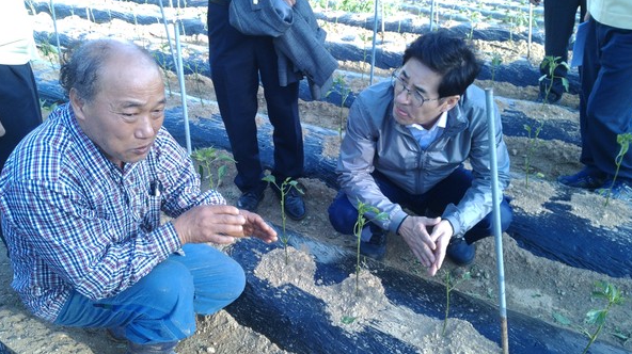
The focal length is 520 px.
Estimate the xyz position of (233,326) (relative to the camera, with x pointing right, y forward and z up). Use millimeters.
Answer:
(-321, 2017, -582)

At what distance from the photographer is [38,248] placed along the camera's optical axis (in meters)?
1.47

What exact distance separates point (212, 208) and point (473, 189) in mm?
1211

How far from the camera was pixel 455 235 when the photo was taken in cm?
214

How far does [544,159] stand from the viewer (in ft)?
11.2

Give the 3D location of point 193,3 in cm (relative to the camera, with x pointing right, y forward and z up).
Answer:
(-192, 815, 272)

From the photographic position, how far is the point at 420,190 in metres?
2.45

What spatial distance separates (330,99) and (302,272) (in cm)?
233

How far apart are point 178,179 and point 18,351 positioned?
2.68 feet

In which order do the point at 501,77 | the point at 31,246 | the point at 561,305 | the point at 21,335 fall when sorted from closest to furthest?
the point at 31,246
the point at 21,335
the point at 561,305
the point at 501,77

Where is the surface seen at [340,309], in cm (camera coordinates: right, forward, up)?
(9, 201, -52)

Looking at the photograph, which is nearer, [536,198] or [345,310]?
[345,310]

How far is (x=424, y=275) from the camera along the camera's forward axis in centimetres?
238

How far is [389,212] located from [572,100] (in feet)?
9.37

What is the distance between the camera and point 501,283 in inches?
67.1

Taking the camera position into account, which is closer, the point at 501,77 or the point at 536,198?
the point at 536,198

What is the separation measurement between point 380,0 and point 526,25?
68.3 inches

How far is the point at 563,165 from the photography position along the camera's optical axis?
11.0 feet

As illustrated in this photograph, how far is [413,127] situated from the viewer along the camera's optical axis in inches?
87.4

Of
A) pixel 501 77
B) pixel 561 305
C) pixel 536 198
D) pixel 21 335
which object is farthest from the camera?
pixel 501 77

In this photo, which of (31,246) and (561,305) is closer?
(31,246)

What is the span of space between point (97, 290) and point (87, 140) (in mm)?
439

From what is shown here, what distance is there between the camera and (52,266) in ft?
4.92
